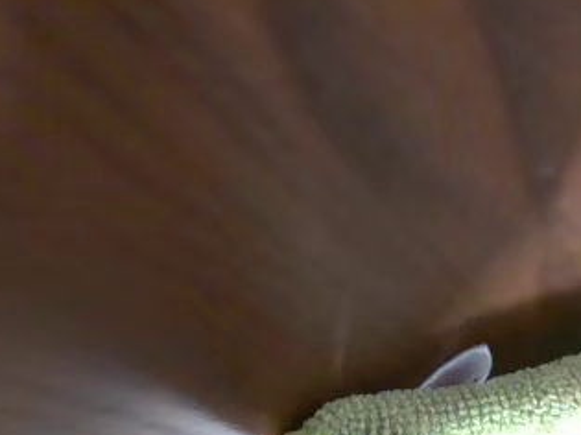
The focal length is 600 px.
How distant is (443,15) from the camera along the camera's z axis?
0.207 ft

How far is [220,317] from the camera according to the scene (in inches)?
2.90

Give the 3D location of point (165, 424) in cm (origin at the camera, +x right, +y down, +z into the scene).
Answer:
(-1.7, 2.9, 8.1)

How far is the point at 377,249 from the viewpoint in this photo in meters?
0.080

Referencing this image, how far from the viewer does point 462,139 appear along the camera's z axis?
7.5 centimetres

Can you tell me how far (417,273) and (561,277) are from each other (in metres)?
0.037

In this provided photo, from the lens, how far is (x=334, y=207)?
72 millimetres

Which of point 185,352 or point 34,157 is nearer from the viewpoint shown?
point 34,157

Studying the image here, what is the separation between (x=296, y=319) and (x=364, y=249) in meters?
0.013

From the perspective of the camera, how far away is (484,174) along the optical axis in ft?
0.265

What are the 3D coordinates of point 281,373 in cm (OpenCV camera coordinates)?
(-0.1, 2.3, 8.6)

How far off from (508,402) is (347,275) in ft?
0.169

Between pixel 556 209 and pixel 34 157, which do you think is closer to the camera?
pixel 34 157

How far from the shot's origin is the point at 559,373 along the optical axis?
0.116 m

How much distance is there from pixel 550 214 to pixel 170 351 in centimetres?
6.2

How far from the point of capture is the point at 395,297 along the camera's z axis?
0.289 feet

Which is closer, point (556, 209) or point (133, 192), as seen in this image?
point (133, 192)

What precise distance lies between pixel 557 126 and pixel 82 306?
0.214 feet

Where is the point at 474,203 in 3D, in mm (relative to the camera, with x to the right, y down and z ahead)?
(26, -2, 84)

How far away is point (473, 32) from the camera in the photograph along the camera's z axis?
0.066 meters

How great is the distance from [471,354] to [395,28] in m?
0.069
